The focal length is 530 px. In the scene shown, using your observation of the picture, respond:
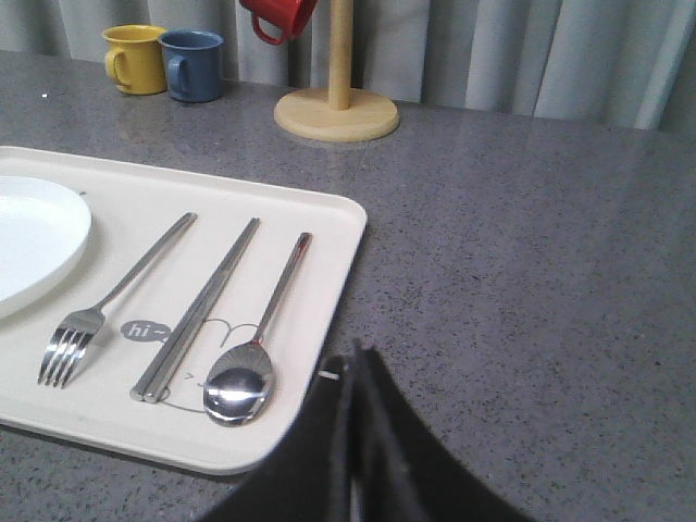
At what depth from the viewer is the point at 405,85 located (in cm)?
69.8

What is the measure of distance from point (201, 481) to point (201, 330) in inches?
4.10

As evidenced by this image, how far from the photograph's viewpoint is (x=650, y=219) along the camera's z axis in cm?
48.2

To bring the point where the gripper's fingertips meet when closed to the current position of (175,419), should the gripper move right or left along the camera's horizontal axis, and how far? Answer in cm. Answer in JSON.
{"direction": "left", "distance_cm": 9.4}

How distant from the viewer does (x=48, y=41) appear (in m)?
0.80

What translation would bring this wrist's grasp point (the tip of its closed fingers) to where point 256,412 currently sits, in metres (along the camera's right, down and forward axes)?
(-0.051, 0.057, 0.176)

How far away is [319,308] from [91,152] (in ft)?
1.07

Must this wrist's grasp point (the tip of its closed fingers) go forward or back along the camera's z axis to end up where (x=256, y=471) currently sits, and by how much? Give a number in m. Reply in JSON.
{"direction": "back", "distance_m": 0.043}

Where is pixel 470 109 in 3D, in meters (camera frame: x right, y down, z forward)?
(0.162, -0.179, 0.692)

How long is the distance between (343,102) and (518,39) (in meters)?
0.23

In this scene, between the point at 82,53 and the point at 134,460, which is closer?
the point at 134,460

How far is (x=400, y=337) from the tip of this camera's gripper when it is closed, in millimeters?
235

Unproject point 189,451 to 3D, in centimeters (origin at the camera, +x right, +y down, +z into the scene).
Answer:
(-7.8, 10.3, 27.3)

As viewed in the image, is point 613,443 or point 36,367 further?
point 36,367

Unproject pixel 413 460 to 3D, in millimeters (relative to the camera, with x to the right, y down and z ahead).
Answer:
(9, 29, 74)

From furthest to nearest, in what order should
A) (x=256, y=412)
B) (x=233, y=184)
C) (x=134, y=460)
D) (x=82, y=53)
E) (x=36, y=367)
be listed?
(x=82, y=53)
(x=233, y=184)
(x=36, y=367)
(x=256, y=412)
(x=134, y=460)

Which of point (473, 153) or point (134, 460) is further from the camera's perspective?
point (473, 153)

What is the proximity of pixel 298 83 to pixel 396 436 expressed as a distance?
28.02 inches

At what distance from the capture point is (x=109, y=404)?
0.29 metres

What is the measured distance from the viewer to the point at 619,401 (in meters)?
0.31

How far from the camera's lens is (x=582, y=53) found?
0.64 metres

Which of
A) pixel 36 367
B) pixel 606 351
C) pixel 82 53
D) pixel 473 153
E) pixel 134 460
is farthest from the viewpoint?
pixel 82 53

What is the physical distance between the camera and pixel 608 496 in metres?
0.27

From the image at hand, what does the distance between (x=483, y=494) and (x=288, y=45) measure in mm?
722

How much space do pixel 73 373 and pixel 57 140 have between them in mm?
338

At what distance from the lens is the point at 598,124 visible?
26.10 inches

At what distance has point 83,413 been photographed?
289 mm
